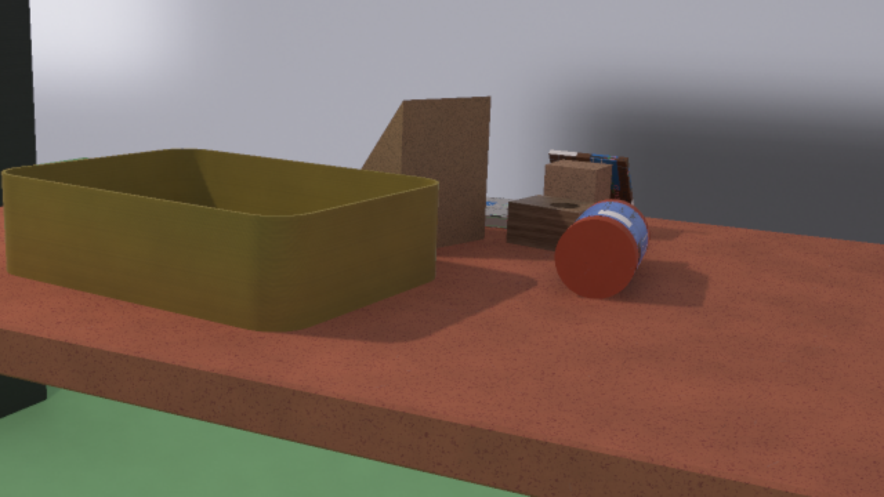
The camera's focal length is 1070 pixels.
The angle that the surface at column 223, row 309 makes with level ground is 90 deg.
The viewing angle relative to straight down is 77 deg.
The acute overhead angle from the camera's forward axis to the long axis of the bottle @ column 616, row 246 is 16 deg.
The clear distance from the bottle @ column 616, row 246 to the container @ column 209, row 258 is 8 cm.
